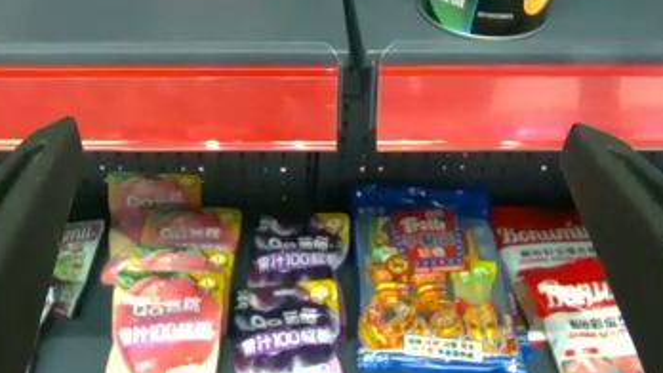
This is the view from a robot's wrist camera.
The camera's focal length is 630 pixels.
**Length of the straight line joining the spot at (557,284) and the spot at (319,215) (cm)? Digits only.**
26.4

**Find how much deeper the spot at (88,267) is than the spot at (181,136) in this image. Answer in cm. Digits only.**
37.7

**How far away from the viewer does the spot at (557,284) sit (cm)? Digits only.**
66.7

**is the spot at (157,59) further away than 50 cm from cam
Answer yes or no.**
no

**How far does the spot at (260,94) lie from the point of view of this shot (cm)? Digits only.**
29.1

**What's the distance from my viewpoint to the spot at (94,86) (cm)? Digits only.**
28.7

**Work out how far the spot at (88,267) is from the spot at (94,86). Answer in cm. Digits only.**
43.6

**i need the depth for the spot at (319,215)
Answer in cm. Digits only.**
73.2

